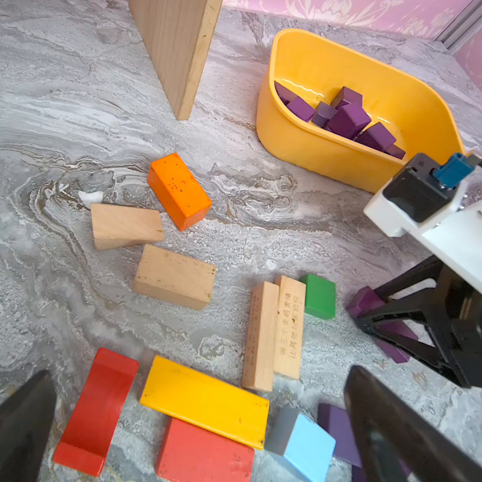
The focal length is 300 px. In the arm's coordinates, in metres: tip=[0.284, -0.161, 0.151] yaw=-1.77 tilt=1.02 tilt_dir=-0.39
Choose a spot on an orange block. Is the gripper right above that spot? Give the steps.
Orange block: at (185, 201)
Going straight down, the gripper lands at: (149, 388)
Error right in the image: about 0.018 m
Error up in the image: about 0.133 m
Image right, in the arm's axes = (cos(yaw), sin(yaw)) = (cos(-1.77), sin(-1.77)) = (-0.198, -0.980)
Image up, in the arm's axes = (-sin(yaw), cos(yaw)) = (0.980, -0.198)
Move = error right * image right + error up * image up = 0.018 * (-0.198, -0.980) + 0.133 * (0.980, -0.198) = (0.127, -0.044) m
New position = tip + move = (0.284, -0.161) + (0.127, -0.044) = (0.411, -0.205) m
Distance to move = sqrt(0.127^2 + (-0.044)^2) = 0.134 m
Lined up (within 0.02 m)? 0.134 >= 0.02, so no
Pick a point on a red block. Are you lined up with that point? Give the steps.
Red block: at (83, 447)
Going straight down, the gripper lands at: (149, 388)
Error right in the image: about -0.037 m
Error up in the image: about -0.029 m
Image right, in the arm's axes = (cos(yaw), sin(yaw)) = (cos(-1.77), sin(-1.77)) = (-0.198, -0.980)
Image up, in the arm's axes = (-sin(yaw), cos(yaw)) = (0.980, -0.198)
Move = error right * image right + error up * image up = -0.037 * (-0.198, -0.980) + (-0.029) * (0.980, -0.198) = (-0.021, 0.042) m
New position = tip + move = (0.284, -0.161) + (-0.021, 0.042) = (0.263, -0.119) m
Distance to move = sqrt((-0.021)^2 + 0.042^2) = 0.047 m
Lined up (within 0.02 m)? 0.047 >= 0.02, so no
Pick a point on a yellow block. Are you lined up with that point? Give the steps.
Yellow block: at (183, 393)
Going straight down, the gripper lands at: (149, 388)
Error right in the image: about 0.023 m
Error up in the image: about -0.003 m
Image right, in the arm's axes = (cos(yaw), sin(yaw)) = (cos(-1.77), sin(-1.77)) = (-0.198, -0.980)
Image up, in the arm's axes = (-sin(yaw), cos(yaw)) = (0.980, -0.198)
Move = error right * image right + error up * image up = 0.023 * (-0.198, -0.980) + (-0.003) * (0.980, -0.198) = (-0.007, -0.022) m
New position = tip + move = (0.284, -0.161) + (-0.007, -0.022) = (0.277, -0.183) m
Distance to move = sqrt((-0.007)^2 + (-0.022)^2) = 0.023 m
Lined up (within 0.02 m)? 0.023 >= 0.02, so no
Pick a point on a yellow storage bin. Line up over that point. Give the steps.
Yellow storage bin: at (314, 65)
Going straight down, the gripper lands at: (149, 388)
Error right in the image: about 0.186 m
Error up in the image: about 0.351 m
Image right, in the arm's axes = (cos(yaw), sin(yaw)) = (cos(-1.77), sin(-1.77)) = (-0.198, -0.980)
Image up, in the arm's axes = (-sin(yaw), cos(yaw)) = (0.980, -0.198)
Move = error right * image right + error up * image up = 0.186 * (-0.198, -0.980) + 0.351 * (0.980, -0.198) = (0.307, -0.252) m
New position = tip + move = (0.284, -0.161) + (0.307, -0.252) = (0.591, -0.413) m
Distance to move = sqrt(0.307^2 + (-0.252)^2) = 0.397 m
Lined up already (within 0.02 m)? 0.397 >= 0.02, so no
